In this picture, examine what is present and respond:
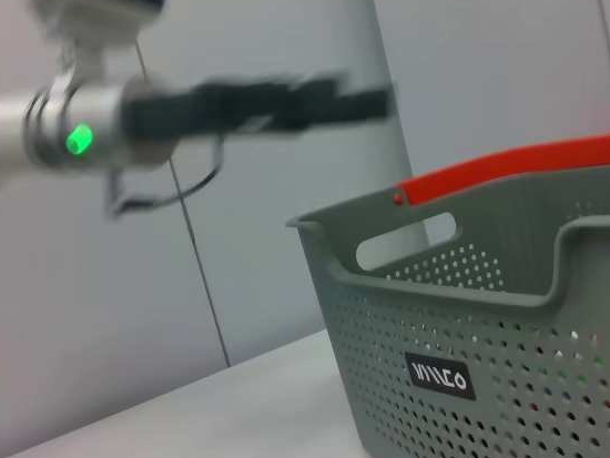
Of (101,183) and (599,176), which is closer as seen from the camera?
(599,176)

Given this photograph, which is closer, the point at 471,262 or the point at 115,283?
the point at 471,262

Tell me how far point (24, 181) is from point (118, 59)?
0.613ft

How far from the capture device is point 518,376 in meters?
0.340

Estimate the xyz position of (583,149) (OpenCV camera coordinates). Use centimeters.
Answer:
(23.4, -6.7, 56.9)

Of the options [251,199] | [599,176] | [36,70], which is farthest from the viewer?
[251,199]

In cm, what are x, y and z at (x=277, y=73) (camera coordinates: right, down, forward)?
(-3.7, -21.3, 91.9)

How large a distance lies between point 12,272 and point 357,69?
1.749 ft

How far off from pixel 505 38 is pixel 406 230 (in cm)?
34.8

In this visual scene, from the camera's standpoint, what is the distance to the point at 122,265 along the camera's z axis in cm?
84.8

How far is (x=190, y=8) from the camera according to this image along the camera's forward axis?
2.844 feet

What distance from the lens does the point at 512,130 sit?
0.759 meters

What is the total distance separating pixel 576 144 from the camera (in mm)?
575

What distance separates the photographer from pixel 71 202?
820 mm

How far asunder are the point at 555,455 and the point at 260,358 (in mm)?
556

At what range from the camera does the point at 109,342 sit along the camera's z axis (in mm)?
845

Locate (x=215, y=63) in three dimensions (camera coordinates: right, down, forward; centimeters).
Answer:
(-11.8, -21.8, 88.4)

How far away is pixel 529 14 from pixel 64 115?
0.468 meters

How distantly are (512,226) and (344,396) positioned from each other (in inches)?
9.24

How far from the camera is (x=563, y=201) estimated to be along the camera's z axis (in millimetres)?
594

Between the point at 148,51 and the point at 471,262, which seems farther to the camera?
the point at 148,51

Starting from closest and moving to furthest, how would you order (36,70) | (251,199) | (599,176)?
(599,176) → (36,70) → (251,199)

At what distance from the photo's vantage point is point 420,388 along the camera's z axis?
42.0cm
